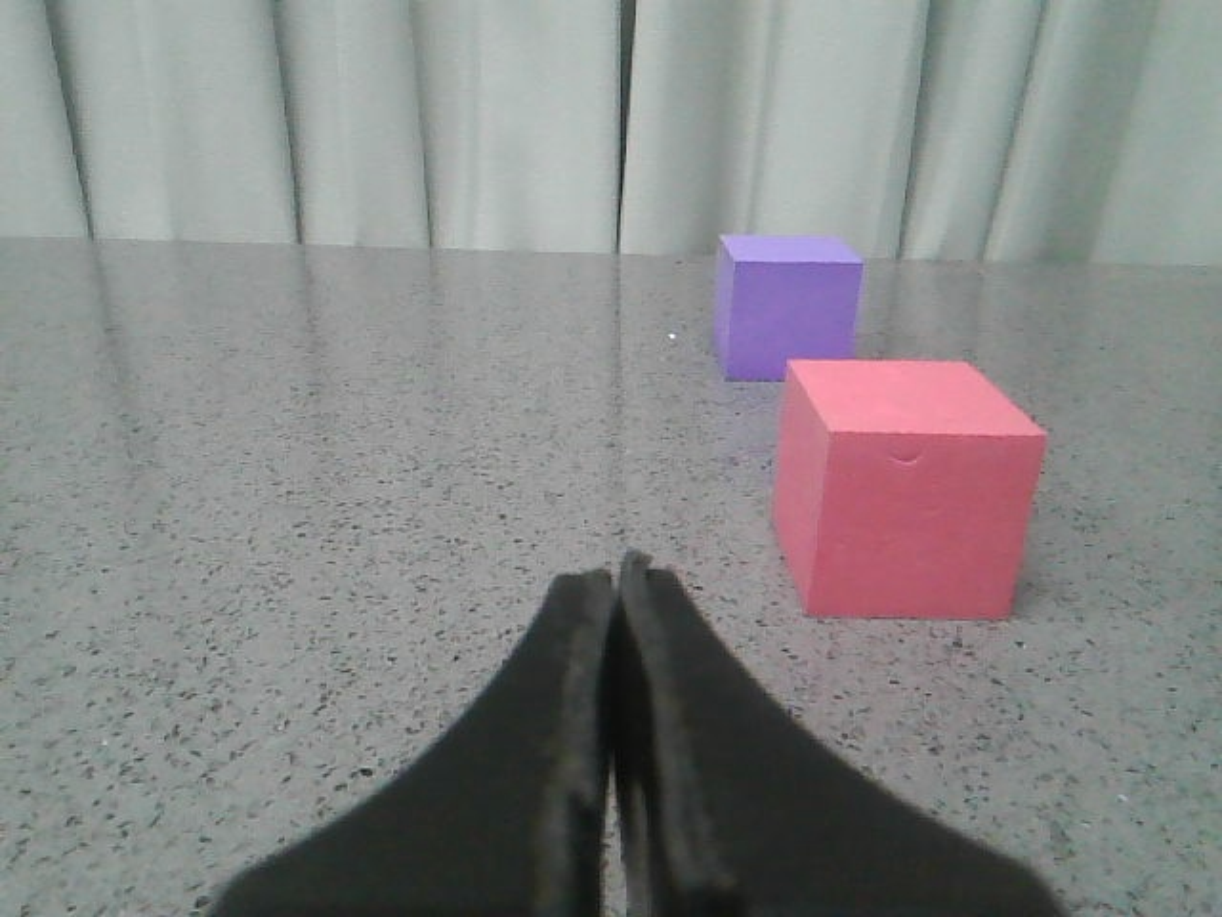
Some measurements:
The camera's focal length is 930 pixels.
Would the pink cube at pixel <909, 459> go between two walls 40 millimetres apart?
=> no
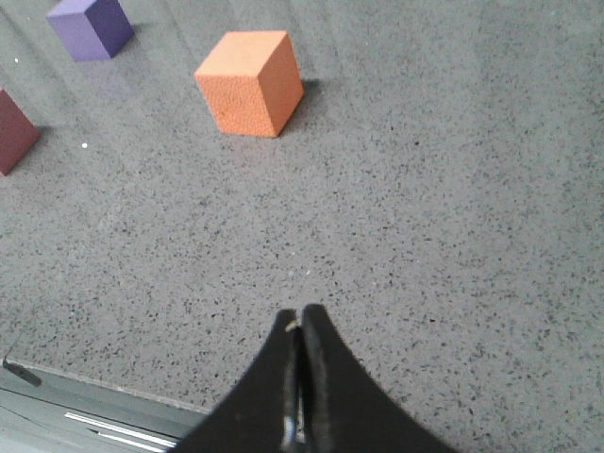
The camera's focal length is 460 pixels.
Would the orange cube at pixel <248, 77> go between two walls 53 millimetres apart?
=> no
